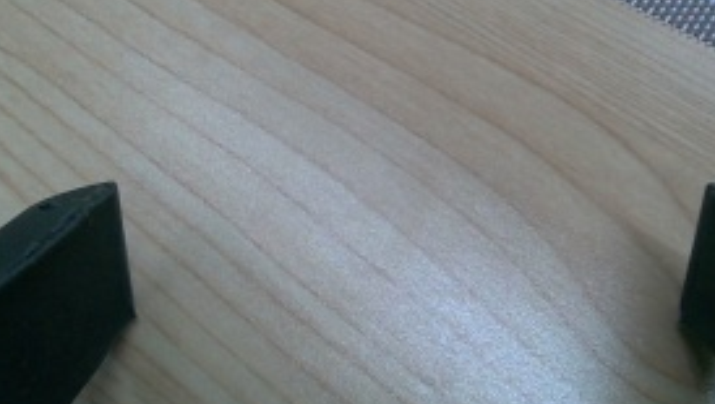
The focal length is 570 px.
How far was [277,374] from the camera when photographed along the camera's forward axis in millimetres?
92

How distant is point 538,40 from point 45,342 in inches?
4.13

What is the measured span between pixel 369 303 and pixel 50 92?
77 millimetres

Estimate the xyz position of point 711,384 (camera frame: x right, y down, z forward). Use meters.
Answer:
(0.057, 0.029, 0.092)

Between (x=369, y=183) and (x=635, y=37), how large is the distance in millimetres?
67

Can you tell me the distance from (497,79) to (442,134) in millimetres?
18

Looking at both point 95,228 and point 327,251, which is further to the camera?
point 327,251

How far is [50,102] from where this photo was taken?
112 millimetres

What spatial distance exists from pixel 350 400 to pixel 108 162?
6.2 centimetres

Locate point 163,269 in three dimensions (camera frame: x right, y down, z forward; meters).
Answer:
(-0.034, 0.012, 0.099)

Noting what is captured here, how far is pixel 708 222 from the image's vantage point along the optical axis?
79 mm

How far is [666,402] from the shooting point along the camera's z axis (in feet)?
0.299

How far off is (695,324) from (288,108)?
8.1 centimetres

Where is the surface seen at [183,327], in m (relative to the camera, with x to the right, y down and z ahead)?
(-0.029, 0.021, 0.095)

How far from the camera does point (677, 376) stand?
93mm

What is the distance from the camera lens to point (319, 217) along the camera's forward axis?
0.338ft

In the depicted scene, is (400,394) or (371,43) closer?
(400,394)

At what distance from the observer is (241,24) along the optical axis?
0.120m

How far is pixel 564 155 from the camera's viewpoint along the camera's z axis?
10.8 cm

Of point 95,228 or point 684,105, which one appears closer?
point 95,228

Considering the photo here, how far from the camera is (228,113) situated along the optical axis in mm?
112

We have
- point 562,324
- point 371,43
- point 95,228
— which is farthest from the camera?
point 371,43

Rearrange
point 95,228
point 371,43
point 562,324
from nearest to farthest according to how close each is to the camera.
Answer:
point 95,228
point 562,324
point 371,43
